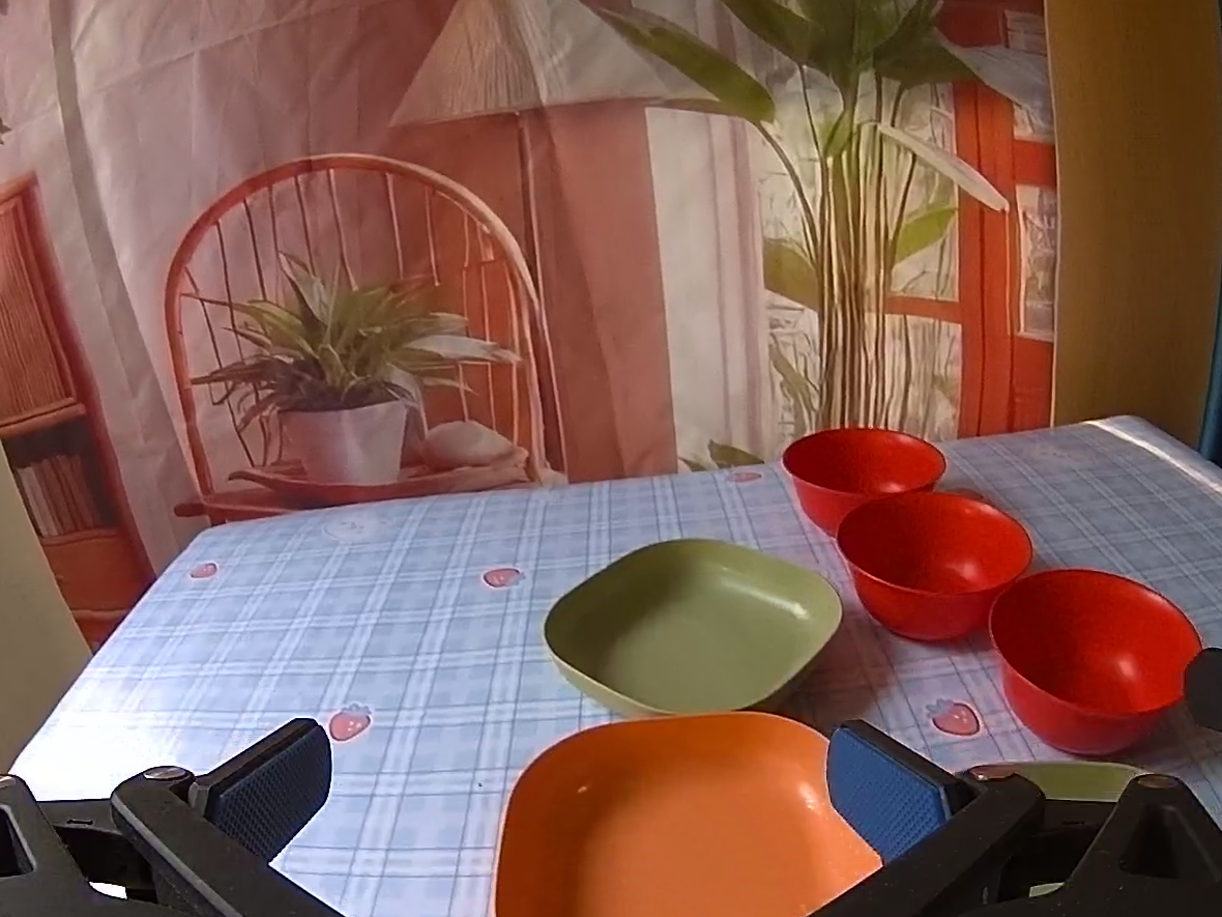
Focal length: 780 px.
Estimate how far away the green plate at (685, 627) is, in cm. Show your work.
Actual span ≈ 16.6 cm
Opposite edges: (544, 635), (841, 617)
Span in pixels = √((841 - 544)² + (635 - 617)²) = 298 px
Distance = focal length × actual span / span in pixels = 780 × 16.6 / 298 = 43.4 cm
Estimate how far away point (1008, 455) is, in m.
0.616
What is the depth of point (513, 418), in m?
0.772
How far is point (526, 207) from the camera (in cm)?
66.0
